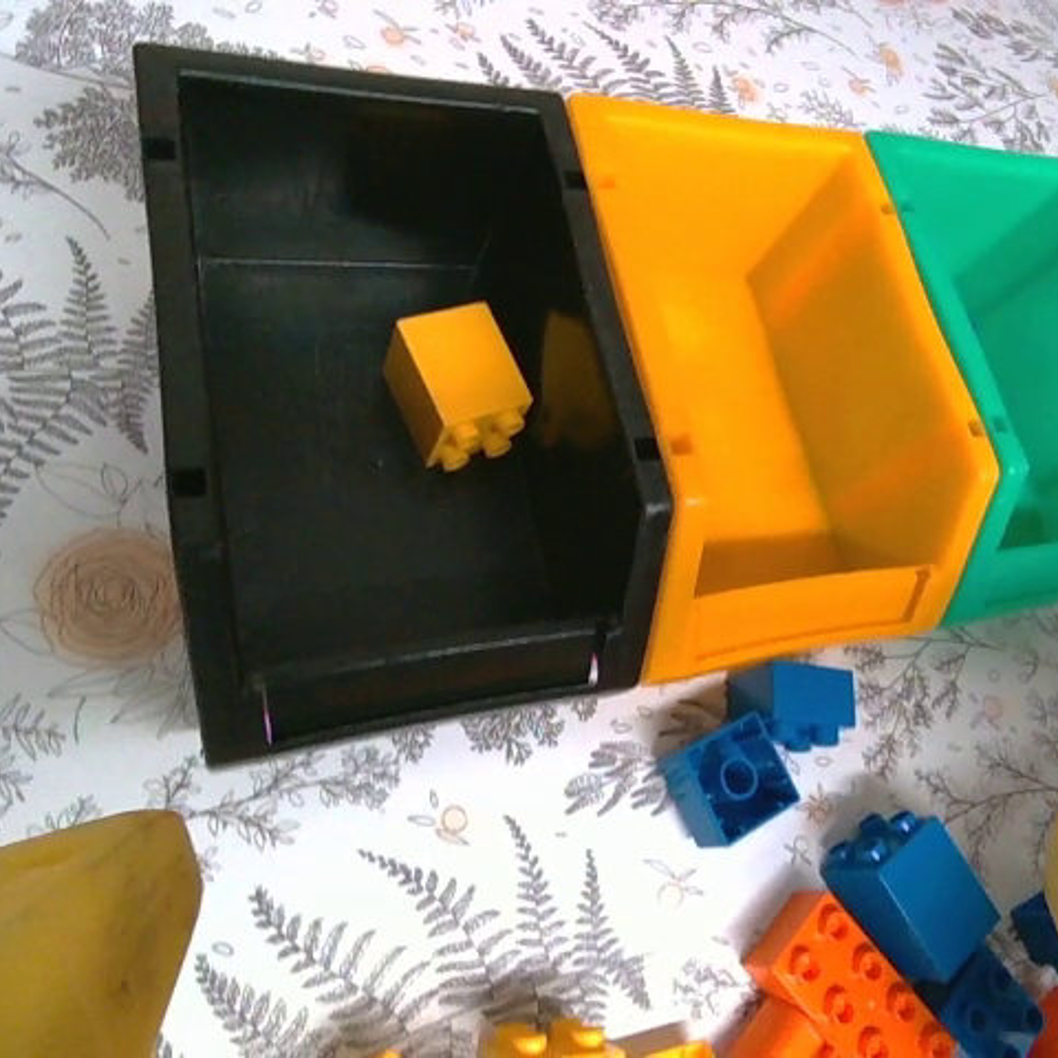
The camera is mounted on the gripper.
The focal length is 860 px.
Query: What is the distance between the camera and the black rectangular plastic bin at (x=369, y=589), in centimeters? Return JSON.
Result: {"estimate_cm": 26.7}
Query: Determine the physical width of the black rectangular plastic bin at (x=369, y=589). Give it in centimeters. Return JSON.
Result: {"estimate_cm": 11.8}
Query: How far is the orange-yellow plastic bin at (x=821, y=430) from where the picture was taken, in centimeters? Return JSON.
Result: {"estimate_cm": 34.0}
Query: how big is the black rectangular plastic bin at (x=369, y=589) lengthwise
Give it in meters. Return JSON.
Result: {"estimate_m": 0.180}
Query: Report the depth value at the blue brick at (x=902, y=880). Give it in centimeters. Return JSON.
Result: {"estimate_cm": 26.6}
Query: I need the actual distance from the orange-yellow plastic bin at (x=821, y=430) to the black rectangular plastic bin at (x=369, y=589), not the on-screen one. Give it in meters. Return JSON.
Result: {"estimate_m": 0.184}
